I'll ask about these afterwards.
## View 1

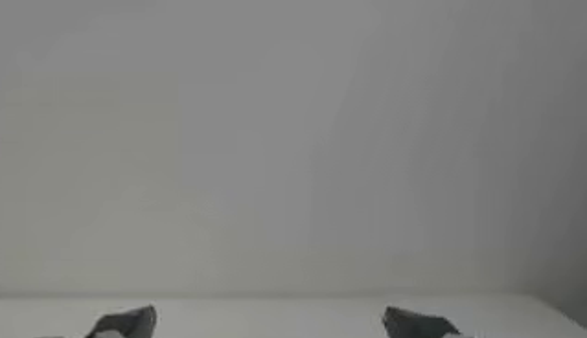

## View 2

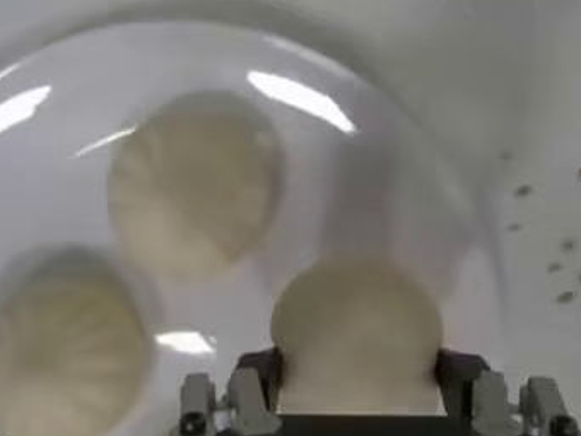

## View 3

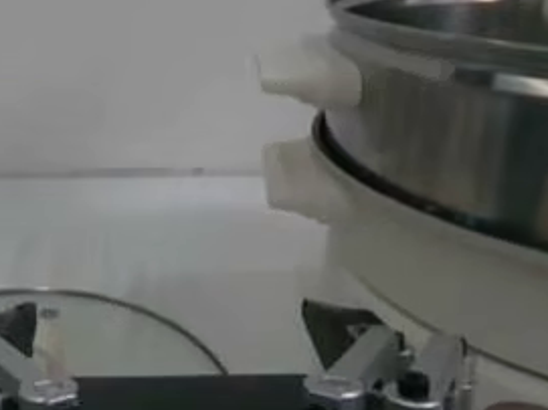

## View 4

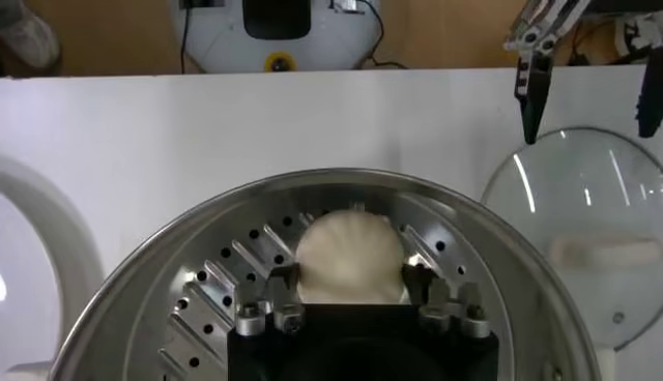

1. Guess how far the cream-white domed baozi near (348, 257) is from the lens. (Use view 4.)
223 mm
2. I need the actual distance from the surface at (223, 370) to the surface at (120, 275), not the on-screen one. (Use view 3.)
140 mm
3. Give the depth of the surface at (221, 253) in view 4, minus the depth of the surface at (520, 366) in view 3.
-63 mm
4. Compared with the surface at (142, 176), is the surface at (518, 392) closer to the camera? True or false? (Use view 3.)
true
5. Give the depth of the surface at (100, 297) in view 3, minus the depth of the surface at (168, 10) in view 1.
-164 mm
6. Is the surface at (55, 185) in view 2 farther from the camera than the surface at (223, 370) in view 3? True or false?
false
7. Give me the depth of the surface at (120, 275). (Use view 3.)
514 mm
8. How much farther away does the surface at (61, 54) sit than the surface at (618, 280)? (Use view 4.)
586 mm
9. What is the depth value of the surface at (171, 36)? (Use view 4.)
1048 mm
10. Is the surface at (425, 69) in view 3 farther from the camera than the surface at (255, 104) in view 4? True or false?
false
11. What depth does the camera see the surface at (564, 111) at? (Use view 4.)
419 mm
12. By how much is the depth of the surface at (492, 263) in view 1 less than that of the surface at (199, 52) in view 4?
185 mm
